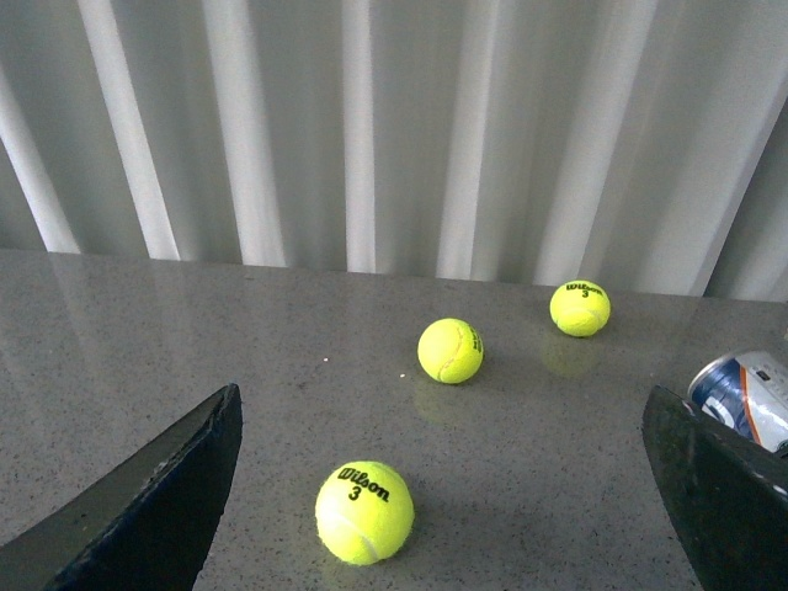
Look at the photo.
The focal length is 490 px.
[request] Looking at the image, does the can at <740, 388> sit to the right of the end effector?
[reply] Yes
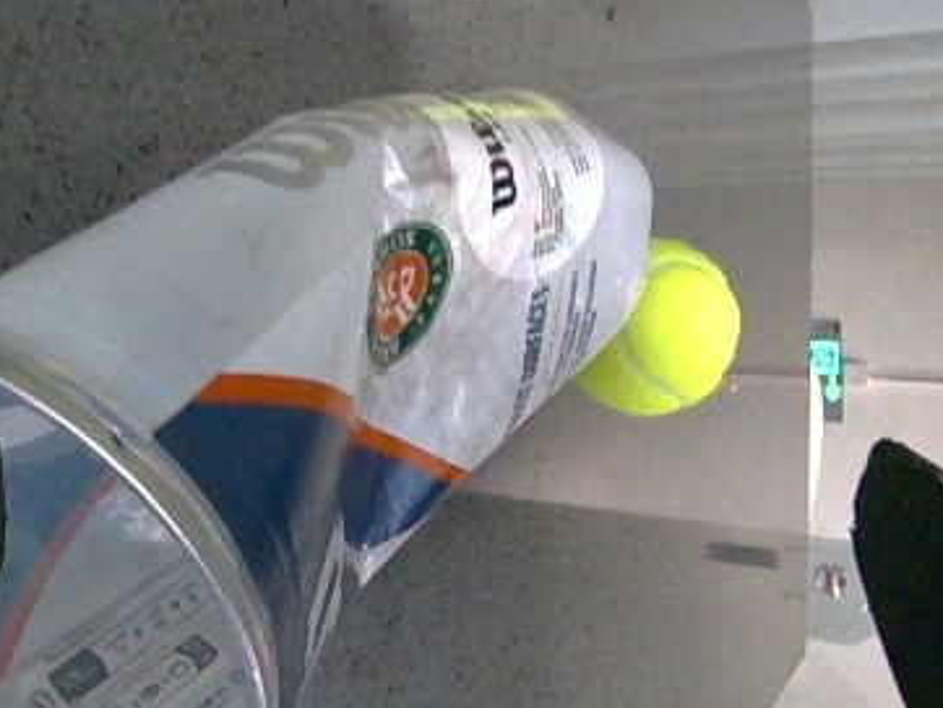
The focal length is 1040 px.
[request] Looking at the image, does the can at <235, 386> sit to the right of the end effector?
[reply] No
